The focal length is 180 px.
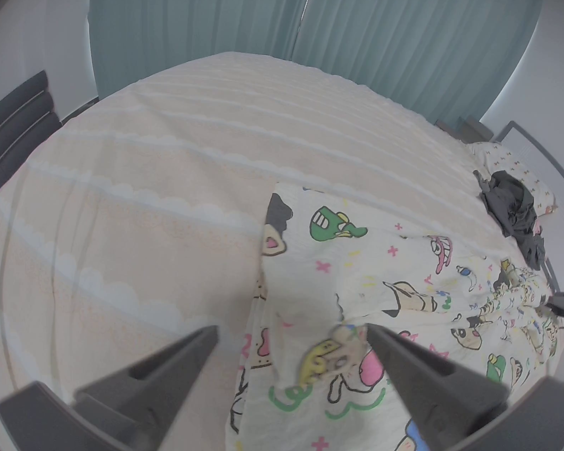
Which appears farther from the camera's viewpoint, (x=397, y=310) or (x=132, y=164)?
(x=132, y=164)

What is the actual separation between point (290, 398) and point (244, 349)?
0.034 meters

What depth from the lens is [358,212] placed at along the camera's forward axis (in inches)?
6.34

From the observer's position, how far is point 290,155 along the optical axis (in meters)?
0.205

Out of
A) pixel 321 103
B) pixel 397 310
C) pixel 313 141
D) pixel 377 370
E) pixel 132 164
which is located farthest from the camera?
pixel 321 103

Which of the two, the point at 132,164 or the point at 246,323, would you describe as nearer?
the point at 246,323

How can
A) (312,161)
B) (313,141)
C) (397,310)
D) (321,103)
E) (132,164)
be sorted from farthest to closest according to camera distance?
(321,103), (313,141), (312,161), (132,164), (397,310)

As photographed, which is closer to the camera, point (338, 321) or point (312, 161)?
point (338, 321)

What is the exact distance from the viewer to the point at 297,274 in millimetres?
108

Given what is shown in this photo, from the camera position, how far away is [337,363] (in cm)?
7.8

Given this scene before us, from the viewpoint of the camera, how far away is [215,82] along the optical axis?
33.9 cm

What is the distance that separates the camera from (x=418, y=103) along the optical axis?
1.055m

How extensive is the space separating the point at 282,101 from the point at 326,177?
23.0 cm

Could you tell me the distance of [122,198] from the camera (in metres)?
0.125

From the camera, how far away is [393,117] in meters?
0.508

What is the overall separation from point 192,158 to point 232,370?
0.585 ft

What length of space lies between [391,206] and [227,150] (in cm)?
19.2

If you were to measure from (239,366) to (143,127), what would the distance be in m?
0.275

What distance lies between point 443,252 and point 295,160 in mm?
181

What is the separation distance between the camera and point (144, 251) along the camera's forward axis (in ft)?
0.343

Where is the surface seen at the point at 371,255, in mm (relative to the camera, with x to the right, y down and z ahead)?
(66, 22, 125)

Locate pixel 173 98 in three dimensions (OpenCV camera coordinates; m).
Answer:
(-0.189, -0.221, 0.258)

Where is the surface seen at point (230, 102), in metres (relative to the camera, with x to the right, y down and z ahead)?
(-0.088, -0.208, 0.274)
